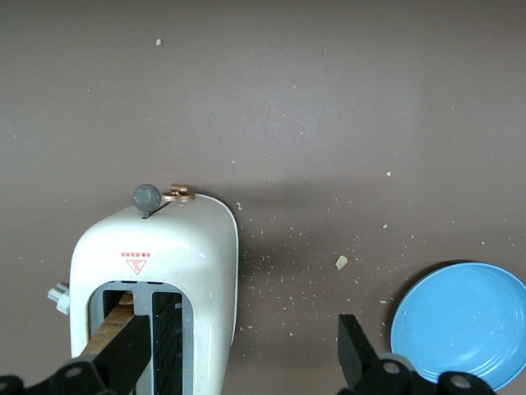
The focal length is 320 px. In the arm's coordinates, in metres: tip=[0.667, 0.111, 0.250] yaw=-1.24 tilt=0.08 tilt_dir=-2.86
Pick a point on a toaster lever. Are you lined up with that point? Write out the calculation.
Toaster lever: pixel (146, 196)
Where the gripper would land: (258, 214)
Offset right in the image ≈ -0.090 m
Offset up in the image ≈ 0.050 m
Image right, in the arm's axes = (cos(yaw), sin(yaw)) = (cos(-1.24), sin(-1.24)) = (0.325, -0.946)
Image up, in the arm's axes = (-sin(yaw), cos(yaw)) = (0.946, 0.325)
Move = offset right * image right + offset up * image up = -0.090 * (0.325, -0.946) + 0.050 * (0.946, 0.325) = (0.018, 0.101) m
Goal = tip + move = (0.667, 0.111) + (0.018, 0.101) = (0.685, 0.212) m
Distance to move = sqrt(0.018^2 + 0.101^2) = 0.103 m
Lined up (within 0.02 m)? 0.103 >= 0.02, so no
